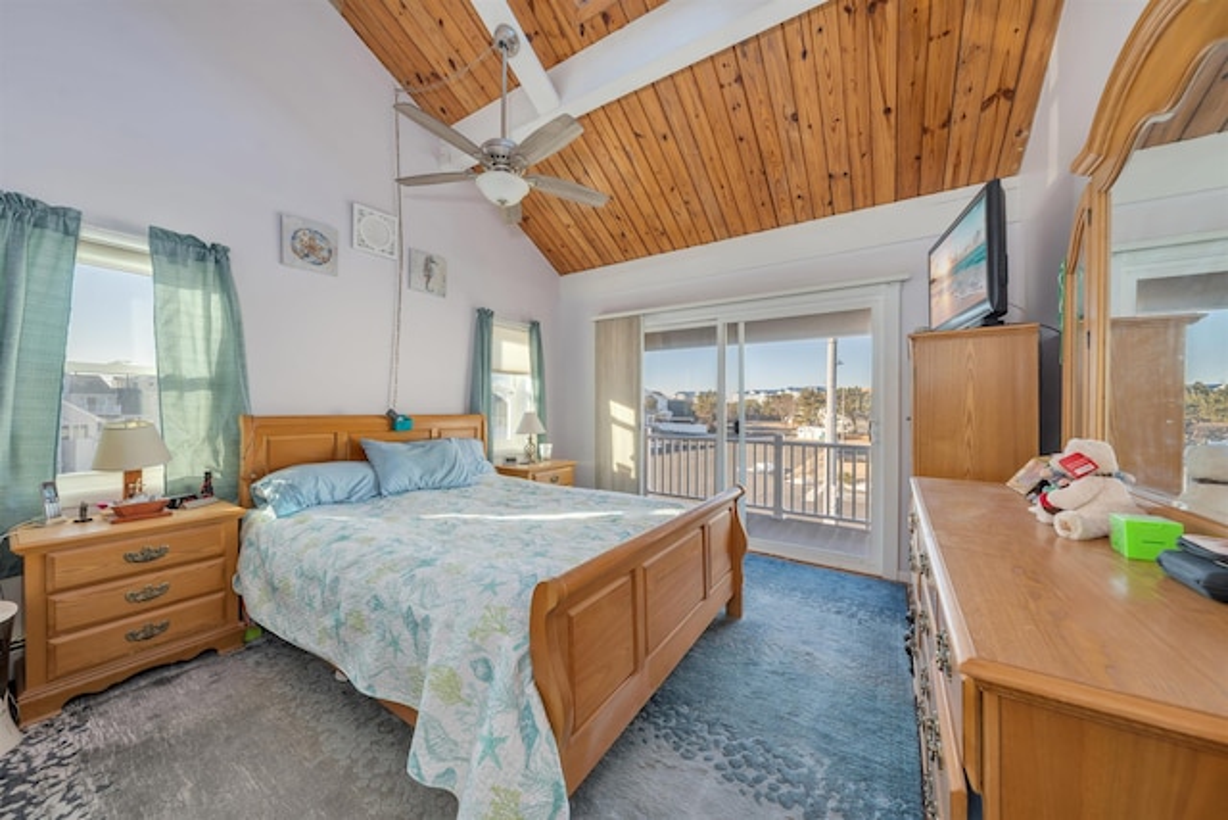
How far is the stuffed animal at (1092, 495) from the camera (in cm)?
112.9
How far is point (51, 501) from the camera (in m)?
2.014
